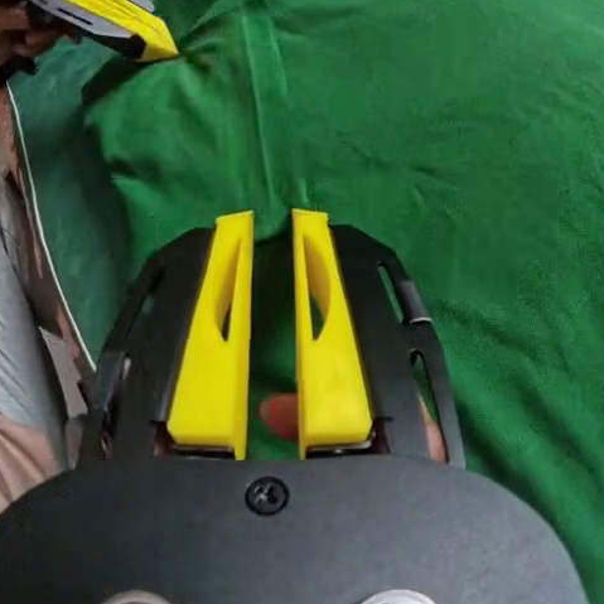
greater camera distance (the spot at x=68, y=54, the spot at x=431, y=230): The spot at x=68, y=54.
the spot at x=30, y=444 z distance from camera: 34.9 cm.
depth reading for the spot at x=72, y=1: 19.1 cm.
nearer to lens (the spot at x=252, y=129 / the spot at x=563, y=165): The spot at x=563, y=165.
estimated depth of the spot at x=71, y=255: 34.3 cm.
Distance (the spot at x=71, y=255, the spot at x=252, y=129): 24.8 cm.
